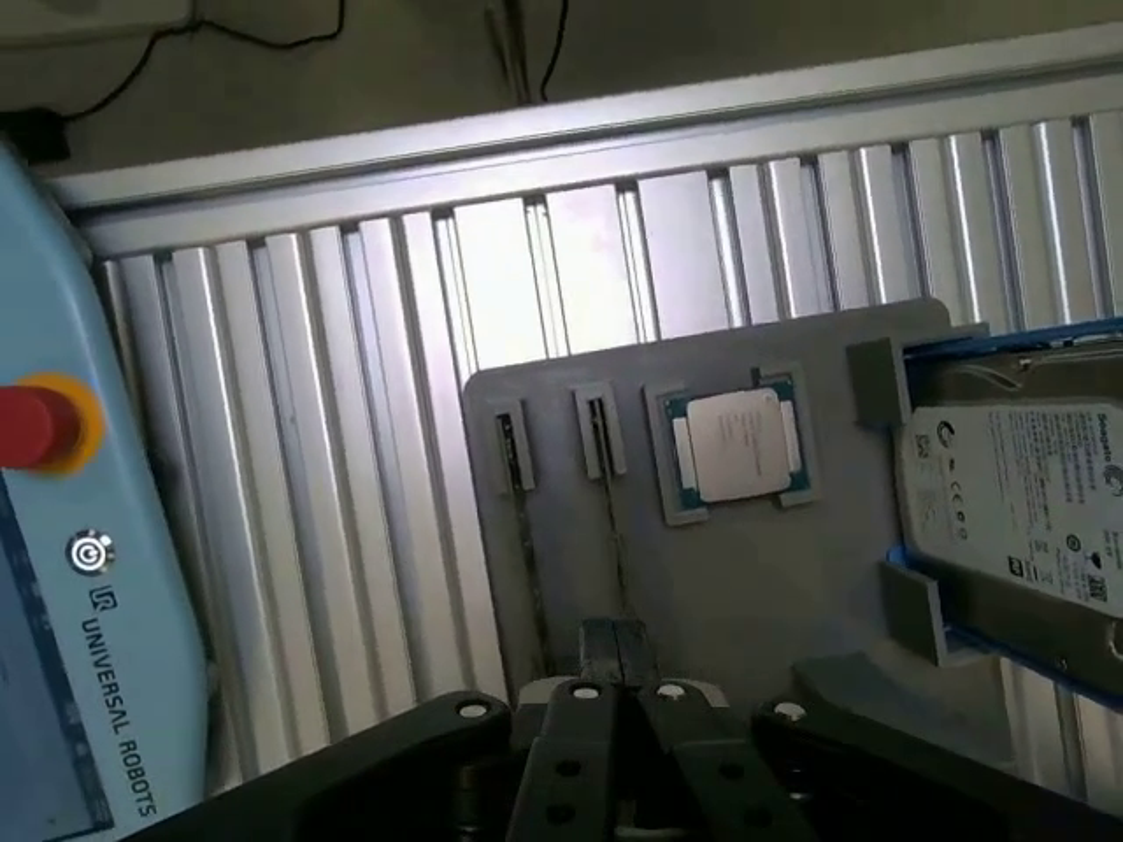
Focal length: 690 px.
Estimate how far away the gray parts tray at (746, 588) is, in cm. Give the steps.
Real size ≈ 17.5 cm
Edges: (486, 557), (893, 493)
Size in pixels = √((893 - 486)² + (557 - 493)²) = 412 px
Depth = focal length · real size / size in pixels = 690 · 17.5 / 412 = 29.3 cm
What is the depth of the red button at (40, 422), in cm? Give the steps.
Real size ≈ 2.7 cm
Edges: (40, 388), (40, 467)
Size in pixels = 467 - 388 = 79 px
Depth = focal length · real size / size in pixels = 690 · 2.7 / 79 = 23.6 cm
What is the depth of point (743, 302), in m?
0.30
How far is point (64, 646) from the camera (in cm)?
25.6
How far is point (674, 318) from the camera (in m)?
0.30
